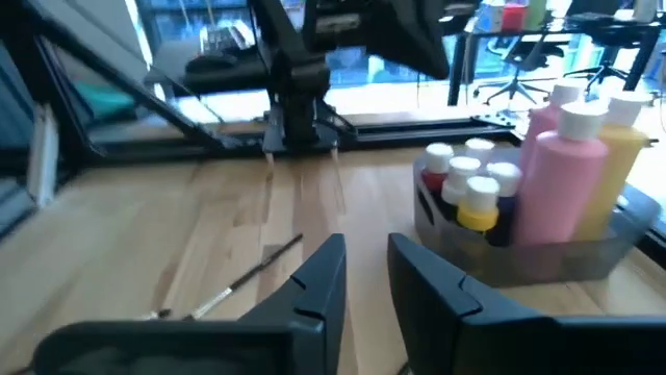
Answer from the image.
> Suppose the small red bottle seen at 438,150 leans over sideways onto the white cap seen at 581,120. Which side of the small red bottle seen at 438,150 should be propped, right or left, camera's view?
right
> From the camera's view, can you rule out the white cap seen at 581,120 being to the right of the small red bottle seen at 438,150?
no
